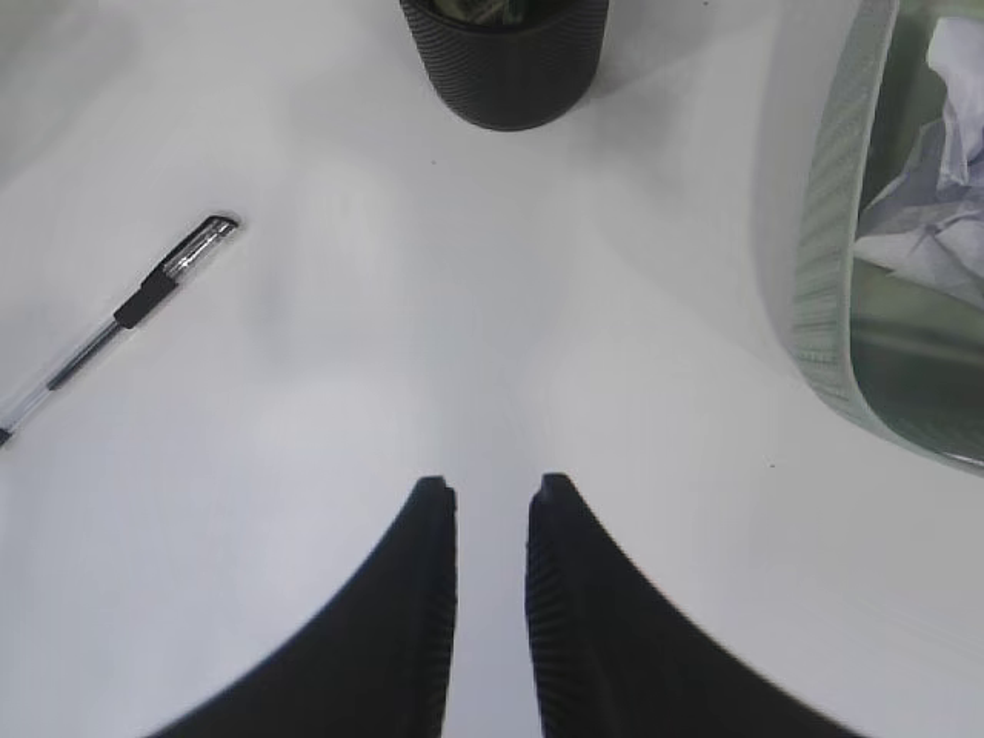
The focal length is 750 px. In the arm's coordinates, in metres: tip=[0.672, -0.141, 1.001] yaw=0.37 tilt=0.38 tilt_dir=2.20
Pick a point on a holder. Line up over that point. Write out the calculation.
Holder: pixel (508, 69)
Going straight down, the gripper lands at: (526, 370)
Error right in the picture ~ -0.004 m
Error up in the picture ~ 0.111 m
Picture right, in the arm's axes = (cos(yaw), sin(yaw)) = (cos(0.37), sin(0.37)) = (0.932, 0.362)
Picture up, in the arm's axes = (-sin(yaw), cos(yaw)) = (-0.362, 0.932)
Move = error right * picture right + error up * picture up = -0.004 * (0.932, 0.362) + 0.111 * (-0.362, 0.932) = (-0.044, 0.102) m
New position = tip + move = (0.672, -0.141) + (-0.044, 0.102) = (0.628, -0.039) m
Distance to move = sqrt((-0.044)**2 + 0.102**2) = 0.111 m
Lined up before moving (within 0.02 m)? 0.111 >= 0.02, so no
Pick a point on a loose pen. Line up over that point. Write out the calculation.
Loose pen: pixel (149, 295)
Going straight down, the gripper lands at: (526, 370)
Error right in the picture ~ -0.169 m
Error up in the picture ~ 0.032 m
Picture right, in the arm's axes = (cos(yaw), sin(yaw)) = (cos(0.37), sin(0.37)) = (0.932, 0.362)
Picture up, in the arm's axes = (-sin(yaw), cos(yaw)) = (-0.362, 0.932)
Move = error right * picture right + error up * picture up = -0.169 * (0.932, 0.362) + 0.032 * (-0.362, 0.932) = (-0.169, -0.031) m
New position = tip + move = (0.672, -0.141) + (-0.169, -0.031) = (0.503, -0.172) m
Distance to move = sqrt((-0.169)**2 + (-0.031)**2) = 0.172 m
Lined up before moving (within 0.02 m)? 0.172 >= 0.02, so no
